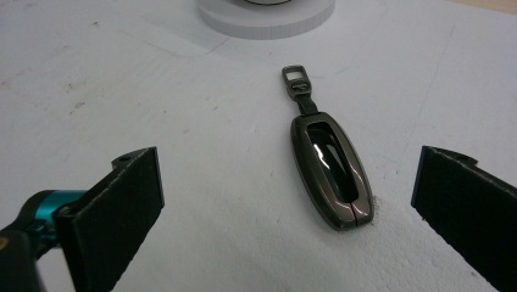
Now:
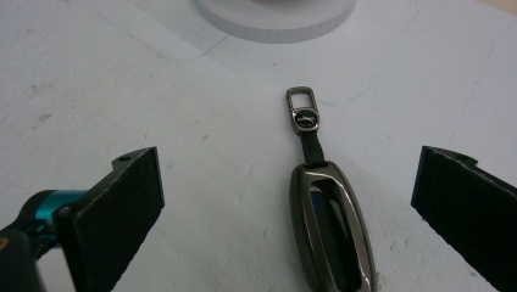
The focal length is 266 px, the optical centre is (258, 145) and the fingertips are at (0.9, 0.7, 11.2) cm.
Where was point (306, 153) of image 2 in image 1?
[302, 108]
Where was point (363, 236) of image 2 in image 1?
[357, 162]
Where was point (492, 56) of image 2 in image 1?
[453, 34]
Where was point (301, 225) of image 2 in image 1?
[302, 159]
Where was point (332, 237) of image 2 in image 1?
[330, 167]
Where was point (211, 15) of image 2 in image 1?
[214, 21]
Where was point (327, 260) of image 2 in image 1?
[327, 180]
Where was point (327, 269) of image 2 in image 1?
[327, 186]
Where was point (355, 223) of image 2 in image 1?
[350, 153]
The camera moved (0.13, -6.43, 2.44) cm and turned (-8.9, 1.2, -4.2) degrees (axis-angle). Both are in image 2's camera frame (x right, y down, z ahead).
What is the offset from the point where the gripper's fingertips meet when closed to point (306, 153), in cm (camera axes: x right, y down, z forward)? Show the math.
In image 1: (302, 108)
Lens distortion: small
Corrected for the turn = (302, 108) rotated by (8.9, -1.2, 4.2) degrees = (302, 68)
Parallax in y = 68 − 153 = -85 px
Pixels from centre = 68 − 145 = -77 px
Depth = (focal length × move down − pixels from centre × move ahead) / parallax = (266 × (-6.43) − (-77) × 2.44) / (-85) = (-1710.38 − (-187.88)) / (-85) = -1522.5 / (-85) = 17.9 cm
Right of the camera = (x − centre x) × depth / focal length = (306 − 258) × 17.9 / 266 = 3.2 cm
Down from the camera = (y − centre y) × depth / focal length = (153 − 145) × 17.9 / 266 = 0.5 cm
From the fingertips = (right, down, depth) − fingertips = (3.2, 0.5, 17.9) − (0.9, 0.7, 11.2) = (2.3, -0.2, 6.7) cm
Between the fingers? no
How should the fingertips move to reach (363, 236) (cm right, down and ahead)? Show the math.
In image 1: (357, 162)
Lens distortion: small
Corrected for the turn = (357, 162) rotated by (8.9, -1.2, 4.2) degrees = (351, 128)
Parallax in y = 128 − 236 = -108 px
Pixels from centre = 128 − 145 = -17 px
Depth = (focal length × move down − pixels from centre × move ahead) / parallax = (266 × (-6.43) − (-17) × 2.44) / (-108) = (-1710.38 − (-41.48)) / (-108) = -1668.9 / (-108) = 15.5 cm
Right of the camera = (x − centre x) × depth / focal length = (363 − 258) × 15.5 / 266 = 6.1 cm
Down from the camera = (y − centre y) × depth / focal length = (236 − 145) × 15.5 / 266 = 5.3 cm
From the fingertips = (right, down, depth) − fingertips = (6.1, 5.3, 15.5) − (0.9, 0.7, 11.2) = (5.2, 4.6, 4.3) cm
Between the fingers? no
